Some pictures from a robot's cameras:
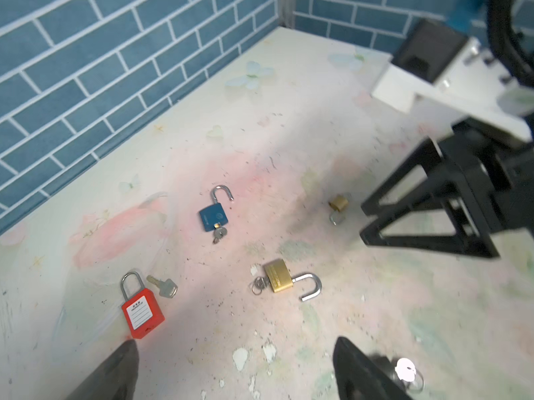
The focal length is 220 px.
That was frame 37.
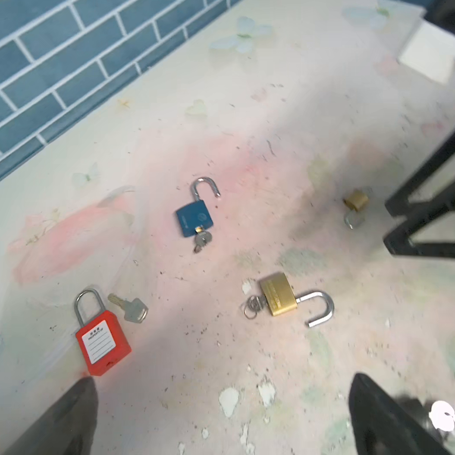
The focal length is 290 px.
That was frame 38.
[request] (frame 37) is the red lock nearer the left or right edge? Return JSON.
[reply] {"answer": "left"}
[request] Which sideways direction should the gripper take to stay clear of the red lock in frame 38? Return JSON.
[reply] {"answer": "right"}
